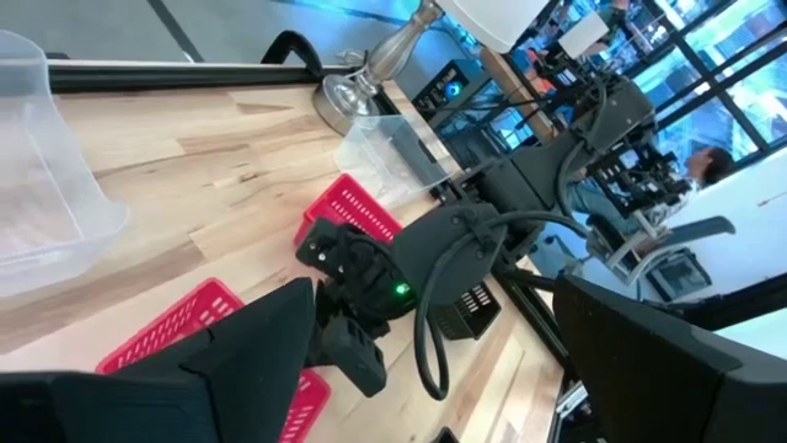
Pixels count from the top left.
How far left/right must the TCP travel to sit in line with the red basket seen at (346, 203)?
left: 7.9 cm
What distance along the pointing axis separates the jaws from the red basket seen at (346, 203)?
~40.4 cm
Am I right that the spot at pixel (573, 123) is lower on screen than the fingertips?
no
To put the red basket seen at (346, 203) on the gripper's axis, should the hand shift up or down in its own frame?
down
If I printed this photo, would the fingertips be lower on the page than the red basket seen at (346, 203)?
yes
